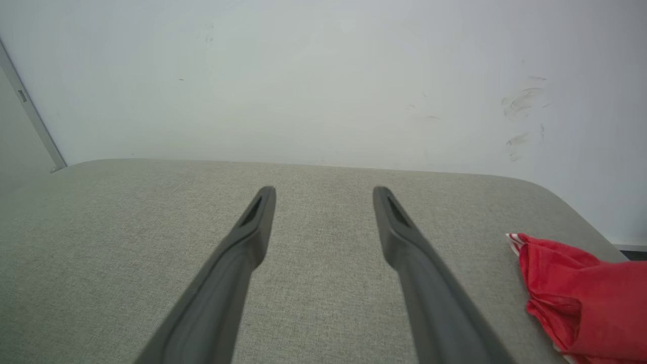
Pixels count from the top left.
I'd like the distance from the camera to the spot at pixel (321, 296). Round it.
Close to 0.25m.
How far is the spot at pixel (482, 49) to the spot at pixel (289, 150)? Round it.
Best guess: 0.51m.
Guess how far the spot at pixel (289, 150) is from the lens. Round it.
0.70m from the camera.
